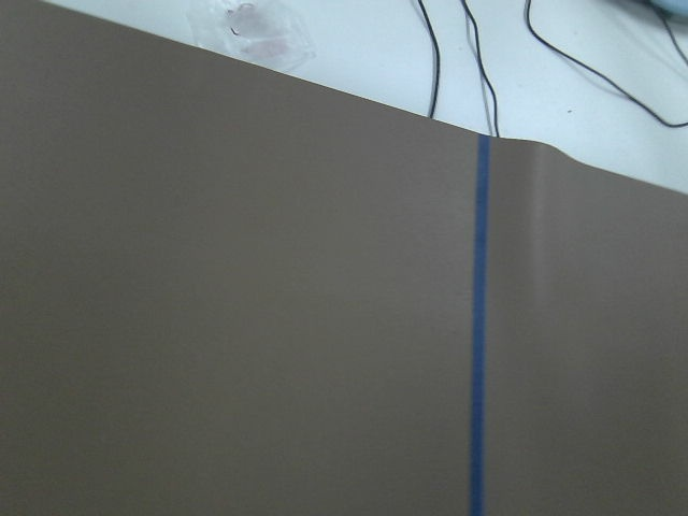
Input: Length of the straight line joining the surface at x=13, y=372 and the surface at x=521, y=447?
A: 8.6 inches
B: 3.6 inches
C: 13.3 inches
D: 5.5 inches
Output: C
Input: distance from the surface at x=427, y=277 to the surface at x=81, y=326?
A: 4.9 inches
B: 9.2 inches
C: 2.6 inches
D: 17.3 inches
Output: B
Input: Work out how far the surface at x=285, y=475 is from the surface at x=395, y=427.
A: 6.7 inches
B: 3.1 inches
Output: B
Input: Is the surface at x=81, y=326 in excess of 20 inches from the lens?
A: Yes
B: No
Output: B
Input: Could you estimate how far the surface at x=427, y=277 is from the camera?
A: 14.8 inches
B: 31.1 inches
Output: A
